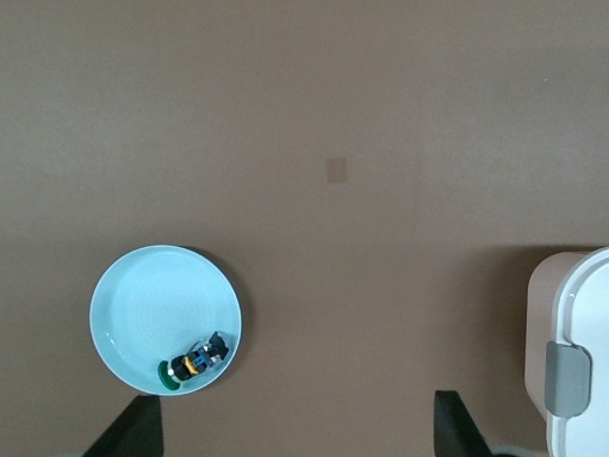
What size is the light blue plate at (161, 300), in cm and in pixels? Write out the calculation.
Real span: about 18.5 cm
Edge pixels: (111, 266), (220, 375)
Span in pixels = sqrt((220 - 111)^2 + (375 - 266)^2) = 154 px
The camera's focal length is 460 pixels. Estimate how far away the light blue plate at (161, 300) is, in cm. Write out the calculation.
Distance from the camera = focal length * real span / span in pixels = 460 * 18.5 / 154 = 55.3 cm
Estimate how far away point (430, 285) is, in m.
0.557
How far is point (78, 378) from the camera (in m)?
0.584
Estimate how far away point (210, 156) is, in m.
0.555
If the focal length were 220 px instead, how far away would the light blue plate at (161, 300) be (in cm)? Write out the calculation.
Distance from the camera = focal length * real span / span in pixels = 220 * 18.5 / 154 = 26.4 cm
